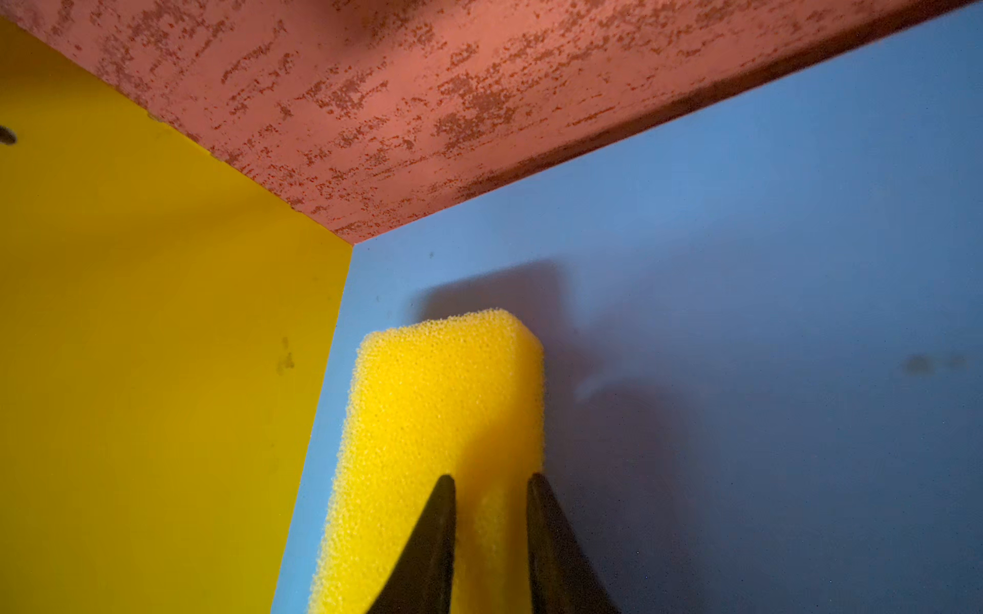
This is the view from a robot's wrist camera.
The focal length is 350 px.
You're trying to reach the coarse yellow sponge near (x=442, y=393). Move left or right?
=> I'm going with left.
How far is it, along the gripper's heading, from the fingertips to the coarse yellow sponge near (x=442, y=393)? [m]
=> About 0.019 m, forward only.
